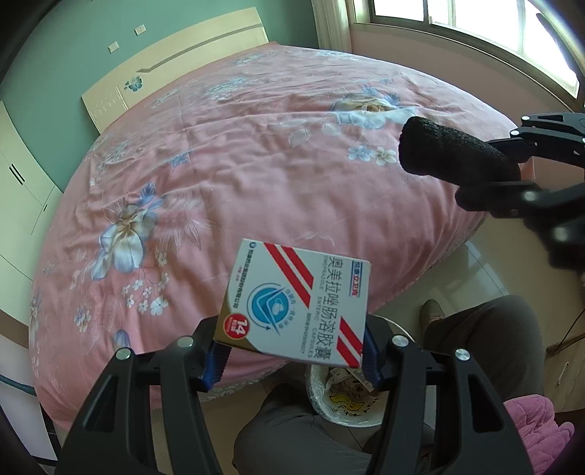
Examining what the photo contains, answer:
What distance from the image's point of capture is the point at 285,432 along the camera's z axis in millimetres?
256

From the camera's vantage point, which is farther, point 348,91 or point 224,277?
point 348,91

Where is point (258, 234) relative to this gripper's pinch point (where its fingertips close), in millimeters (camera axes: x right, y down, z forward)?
(-46, -46, 153)

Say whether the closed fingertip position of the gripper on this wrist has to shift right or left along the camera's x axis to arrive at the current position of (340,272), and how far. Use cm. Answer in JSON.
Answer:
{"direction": "right", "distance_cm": 1.8}

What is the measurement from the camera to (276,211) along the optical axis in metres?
0.300

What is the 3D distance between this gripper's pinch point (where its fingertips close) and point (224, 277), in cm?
15.9

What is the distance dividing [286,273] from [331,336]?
0.095 feet

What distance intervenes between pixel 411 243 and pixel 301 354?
0.897 feet

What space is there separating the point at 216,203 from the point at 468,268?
0.942 meters

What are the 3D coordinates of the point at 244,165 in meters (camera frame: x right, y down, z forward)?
(-0.092, -0.142, 0.386)

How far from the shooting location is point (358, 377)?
55.5 centimetres

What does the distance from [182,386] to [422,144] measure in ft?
0.439

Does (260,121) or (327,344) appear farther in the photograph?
(260,121)

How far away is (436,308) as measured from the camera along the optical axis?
625mm

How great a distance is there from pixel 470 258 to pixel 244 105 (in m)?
1.028

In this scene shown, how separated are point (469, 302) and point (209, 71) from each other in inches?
80.27

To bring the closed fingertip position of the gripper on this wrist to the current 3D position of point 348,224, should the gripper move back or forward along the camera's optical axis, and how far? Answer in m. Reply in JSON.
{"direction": "forward", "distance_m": 0.148}

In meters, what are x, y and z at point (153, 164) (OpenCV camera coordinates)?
(-0.374, -0.206, 0.481)

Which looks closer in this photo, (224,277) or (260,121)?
(224,277)

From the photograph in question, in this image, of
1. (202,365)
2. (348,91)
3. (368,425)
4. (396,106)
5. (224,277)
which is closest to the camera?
(202,365)

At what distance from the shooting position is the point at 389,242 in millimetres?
279

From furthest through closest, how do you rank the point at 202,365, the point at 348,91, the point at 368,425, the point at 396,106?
the point at 348,91 → the point at 396,106 → the point at 368,425 → the point at 202,365

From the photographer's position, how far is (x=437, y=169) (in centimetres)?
9.0

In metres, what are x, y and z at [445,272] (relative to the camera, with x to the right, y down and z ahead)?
(0.594, 0.117, 0.735)

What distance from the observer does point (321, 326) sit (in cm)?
7.6

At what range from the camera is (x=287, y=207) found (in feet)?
0.988

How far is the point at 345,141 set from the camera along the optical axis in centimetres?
36.1
